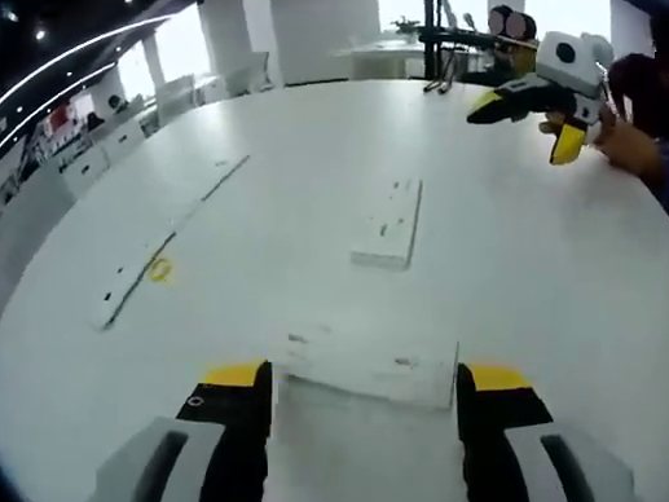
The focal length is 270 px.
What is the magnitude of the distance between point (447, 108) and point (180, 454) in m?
0.550

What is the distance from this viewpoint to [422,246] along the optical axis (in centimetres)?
19.0

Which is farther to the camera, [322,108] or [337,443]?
[322,108]

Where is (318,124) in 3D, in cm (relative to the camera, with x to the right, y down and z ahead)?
(-3.0, -21.2, 42.8)

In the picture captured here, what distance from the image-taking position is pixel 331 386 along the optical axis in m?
0.131

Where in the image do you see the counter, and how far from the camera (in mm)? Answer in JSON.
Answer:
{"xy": [558, 285], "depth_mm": 139}

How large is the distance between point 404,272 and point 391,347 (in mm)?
55

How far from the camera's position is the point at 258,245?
0.745 feet

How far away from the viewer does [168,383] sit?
0.145 meters

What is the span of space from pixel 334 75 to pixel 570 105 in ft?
14.703

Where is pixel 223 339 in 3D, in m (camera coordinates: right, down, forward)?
(-0.075, 0.057, 0.164)

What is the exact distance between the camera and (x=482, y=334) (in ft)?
0.435

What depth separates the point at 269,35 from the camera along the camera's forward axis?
9.925 ft

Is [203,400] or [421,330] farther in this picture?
[421,330]

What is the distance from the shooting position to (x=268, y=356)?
151 millimetres

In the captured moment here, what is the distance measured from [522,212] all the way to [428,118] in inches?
10.47

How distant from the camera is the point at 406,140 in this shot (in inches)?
13.08

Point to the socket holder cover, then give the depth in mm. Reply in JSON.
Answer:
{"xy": [370, 362], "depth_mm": 136}

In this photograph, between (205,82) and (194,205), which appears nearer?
(194,205)
